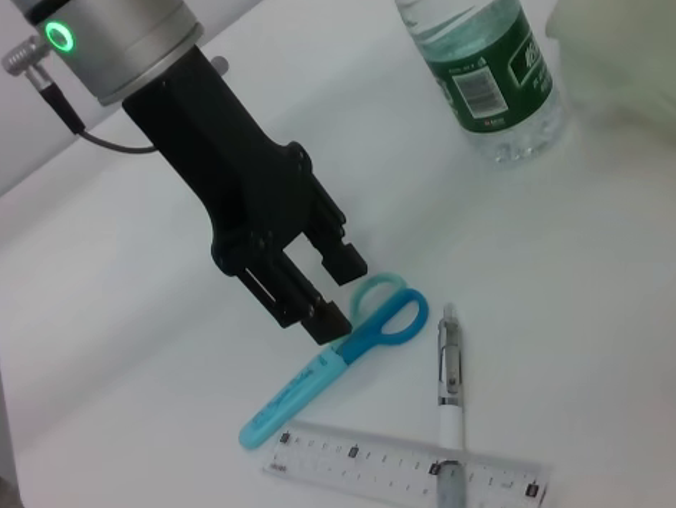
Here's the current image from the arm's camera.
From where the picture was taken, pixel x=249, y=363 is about 50.7 cm away.
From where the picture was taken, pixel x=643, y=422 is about 35.8 cm away.
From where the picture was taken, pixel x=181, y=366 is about 53.6 cm away.
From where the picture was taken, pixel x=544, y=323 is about 41.7 cm away.
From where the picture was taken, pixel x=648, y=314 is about 39.0 cm away.
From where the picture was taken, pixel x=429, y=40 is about 45.6 cm away.
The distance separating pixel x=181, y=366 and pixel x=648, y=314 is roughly 28.0 cm.
